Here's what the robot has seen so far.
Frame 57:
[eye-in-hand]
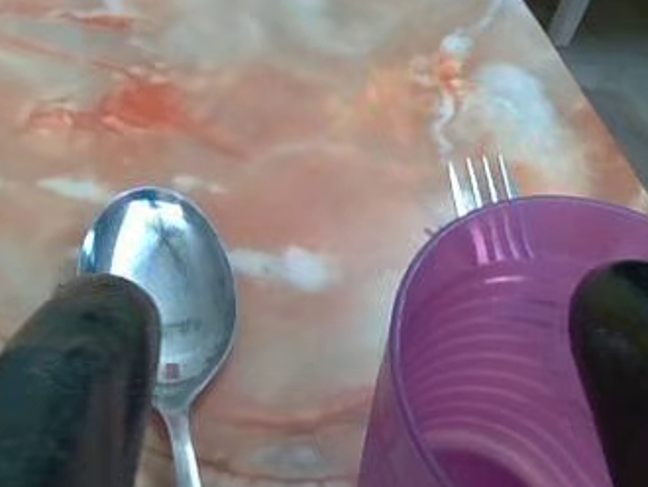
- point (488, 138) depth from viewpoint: 28 centimeters.
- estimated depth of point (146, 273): 20 centimeters.
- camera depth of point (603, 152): 29 centimeters.
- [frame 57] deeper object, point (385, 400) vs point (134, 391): Point (385, 400).
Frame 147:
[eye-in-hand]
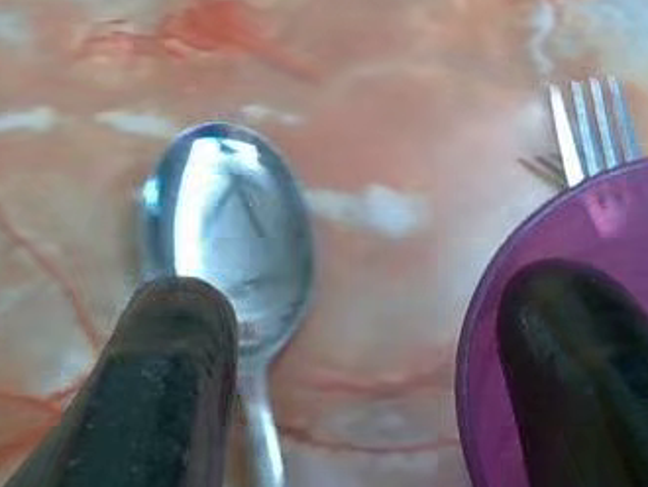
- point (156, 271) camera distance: 18 centimeters.
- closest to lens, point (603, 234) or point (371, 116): Point (603, 234).
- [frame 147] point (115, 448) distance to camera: 6 centimeters.
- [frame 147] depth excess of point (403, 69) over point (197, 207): 6 centimeters.
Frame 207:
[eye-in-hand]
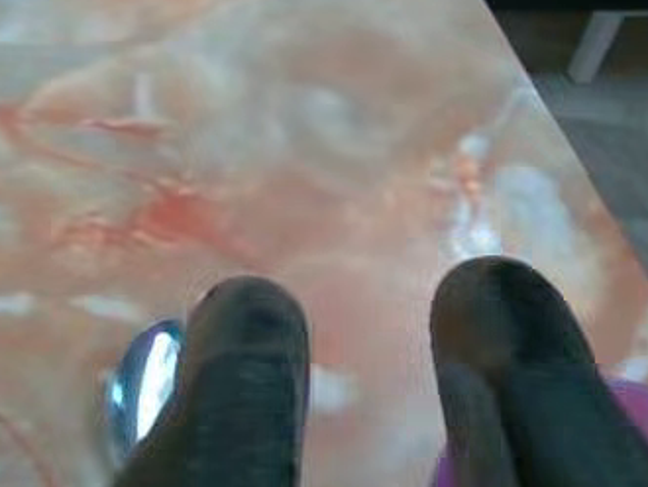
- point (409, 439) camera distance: 23 centimeters.
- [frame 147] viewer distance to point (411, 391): 18 centimeters.
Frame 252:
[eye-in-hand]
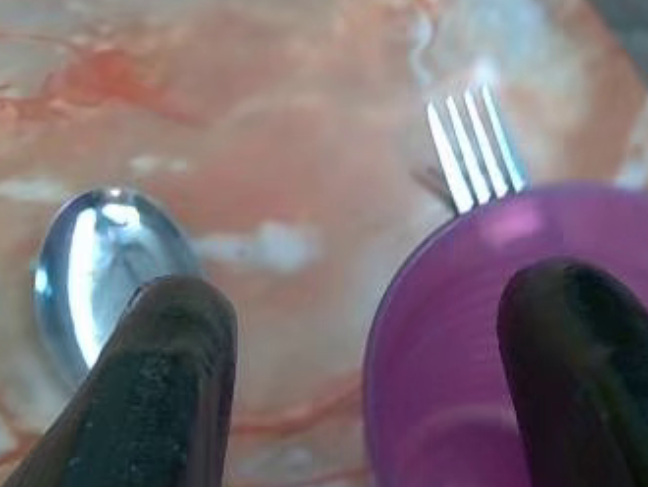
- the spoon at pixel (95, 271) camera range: 18 centimeters.
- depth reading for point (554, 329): 9 centimeters.
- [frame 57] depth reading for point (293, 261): 23 centimeters.
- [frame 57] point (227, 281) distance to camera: 21 centimeters.
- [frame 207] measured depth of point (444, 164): 32 centimeters.
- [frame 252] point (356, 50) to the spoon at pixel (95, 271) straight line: 12 centimeters.
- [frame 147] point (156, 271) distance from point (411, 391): 6 centimeters.
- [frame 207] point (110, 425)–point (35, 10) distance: 22 centimeters.
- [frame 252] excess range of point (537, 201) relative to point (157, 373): 6 centimeters.
